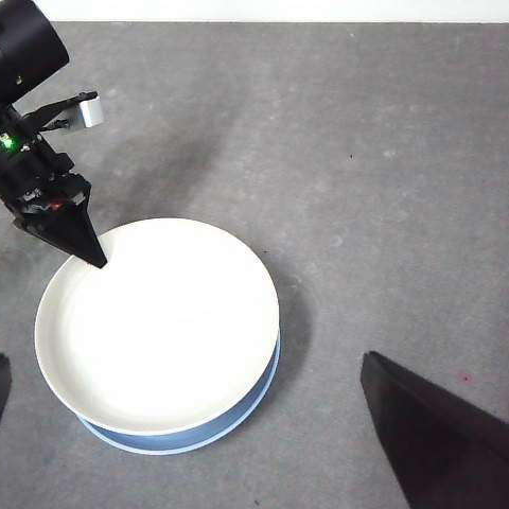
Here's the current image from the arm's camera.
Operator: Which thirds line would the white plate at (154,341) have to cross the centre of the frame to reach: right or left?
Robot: right
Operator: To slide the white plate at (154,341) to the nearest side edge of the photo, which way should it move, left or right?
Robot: left
